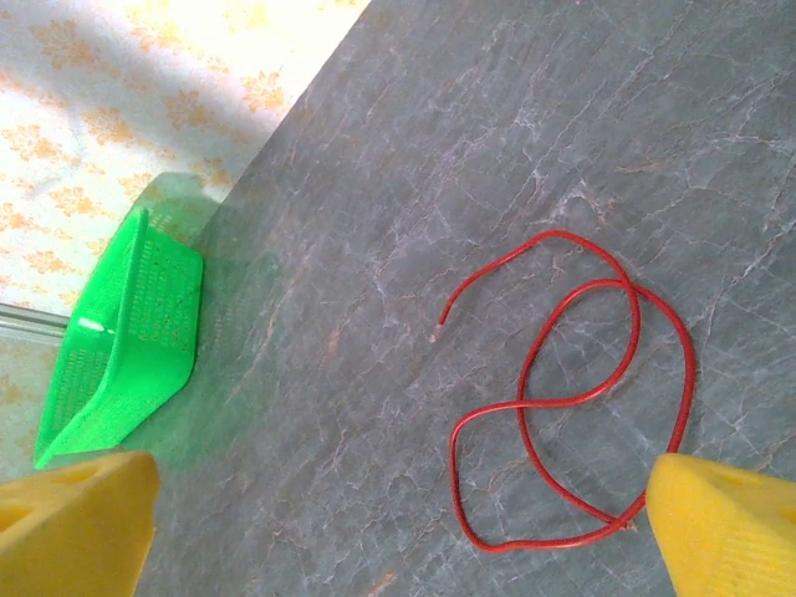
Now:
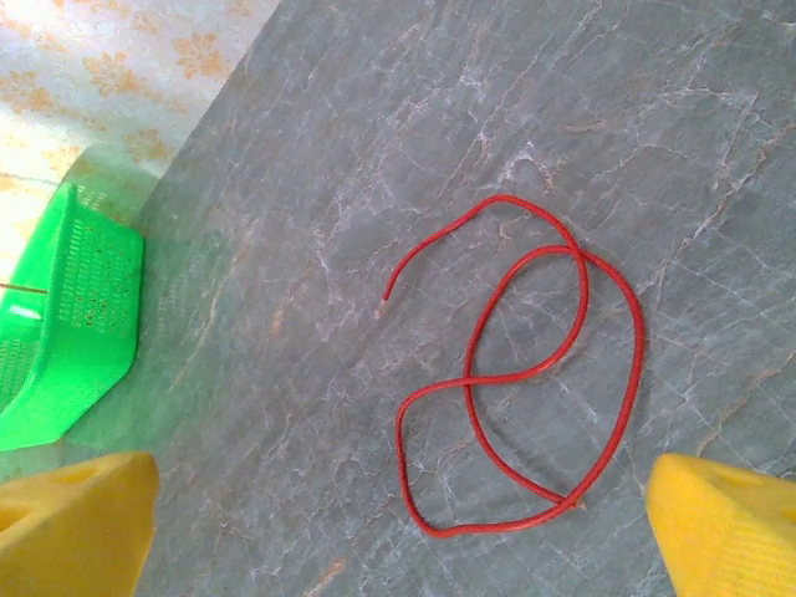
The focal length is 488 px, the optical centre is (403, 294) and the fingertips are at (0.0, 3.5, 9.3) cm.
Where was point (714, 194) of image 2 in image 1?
[764, 236]
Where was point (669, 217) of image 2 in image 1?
[719, 255]
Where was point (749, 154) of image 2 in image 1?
out of view
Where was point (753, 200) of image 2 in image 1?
out of view
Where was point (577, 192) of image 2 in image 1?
[629, 229]
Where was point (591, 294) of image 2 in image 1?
[642, 326]
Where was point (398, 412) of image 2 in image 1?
[451, 432]
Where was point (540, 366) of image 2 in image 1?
[592, 392]
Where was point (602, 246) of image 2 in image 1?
[653, 281]
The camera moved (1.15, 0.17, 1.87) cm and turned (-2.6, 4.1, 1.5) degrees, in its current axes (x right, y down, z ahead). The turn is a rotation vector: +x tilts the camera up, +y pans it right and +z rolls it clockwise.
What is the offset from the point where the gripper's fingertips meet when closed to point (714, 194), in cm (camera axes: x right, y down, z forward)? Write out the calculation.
Same point in image 1: (764, 236)
Lens distortion: small, but there's too little parallax to triangulate reliably
Depth: about 17.1 cm
Right of the camera: about 11.1 cm
Down from the camera: about -3.5 cm
Offset = (right, down, depth) - fingertips = (11.1, -3.5, 17.1) - (0.0, 3.5, 9.3) = (11.1, -7.0, 7.8) cm
Is that point where the fingertips would close? no
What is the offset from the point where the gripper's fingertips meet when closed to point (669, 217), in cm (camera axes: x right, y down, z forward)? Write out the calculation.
Same point in image 1: (719, 255)
Lens distortion: small, but there's too little parallax to triangulate reliably
Depth: about 18.0 cm
Right of the camera = (x - centre x) * depth / focal length = (669 - 403) * 18.0 / 488 = 9.8 cm
Down from the camera = (y - centre y) * depth / focal length = (217 - 294) * 18.0 / 488 = -2.8 cm
Offset = (right, down, depth) - fingertips = (9.8, -2.8, 18.0) - (0.0, 3.5, 9.3) = (9.8, -6.3, 8.7) cm
Is that point where the fingertips would close? no
